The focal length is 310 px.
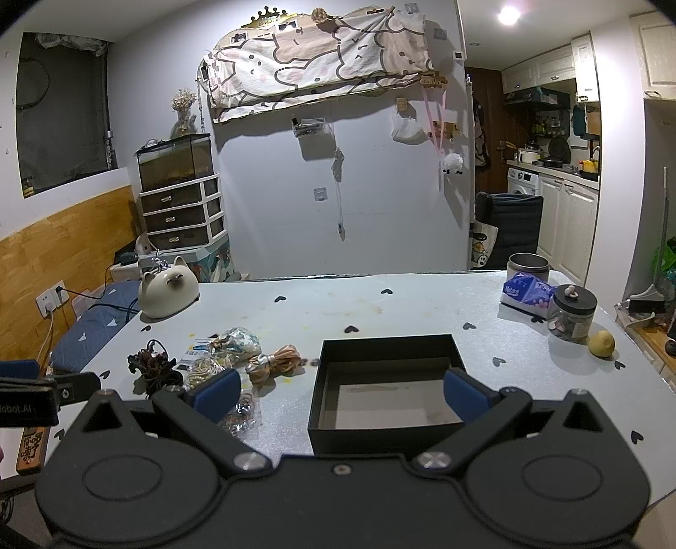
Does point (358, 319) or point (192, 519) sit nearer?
point (192, 519)

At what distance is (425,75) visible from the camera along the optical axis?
39.53 inches

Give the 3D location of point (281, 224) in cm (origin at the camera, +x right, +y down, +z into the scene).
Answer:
(-29.2, -31.5, 140.6)

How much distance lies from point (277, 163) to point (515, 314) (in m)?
1.126

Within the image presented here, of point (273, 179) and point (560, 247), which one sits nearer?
point (273, 179)

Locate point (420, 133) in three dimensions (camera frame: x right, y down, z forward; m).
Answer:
(0.312, -0.663, 1.160)

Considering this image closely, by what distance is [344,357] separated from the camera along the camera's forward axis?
1.567ft

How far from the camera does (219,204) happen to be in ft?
4.422

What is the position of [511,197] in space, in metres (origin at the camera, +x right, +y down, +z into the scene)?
(0.804, -0.462, 1.318)

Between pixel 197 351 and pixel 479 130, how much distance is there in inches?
133.19

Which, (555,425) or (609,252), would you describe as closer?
(555,425)

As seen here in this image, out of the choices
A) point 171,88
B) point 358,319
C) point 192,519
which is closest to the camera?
point 192,519

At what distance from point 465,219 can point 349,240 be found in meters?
0.543

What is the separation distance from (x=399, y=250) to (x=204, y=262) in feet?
2.808

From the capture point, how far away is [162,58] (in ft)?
3.344

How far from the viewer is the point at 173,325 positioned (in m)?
0.675

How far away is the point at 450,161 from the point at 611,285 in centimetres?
133.9

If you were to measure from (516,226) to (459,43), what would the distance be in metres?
0.904

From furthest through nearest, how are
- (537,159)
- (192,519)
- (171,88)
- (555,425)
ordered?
(537,159), (171,88), (555,425), (192,519)

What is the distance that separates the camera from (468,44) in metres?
1.918

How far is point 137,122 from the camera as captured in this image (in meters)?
1.166

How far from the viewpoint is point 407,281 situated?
2.549ft

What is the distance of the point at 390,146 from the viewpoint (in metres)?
1.205
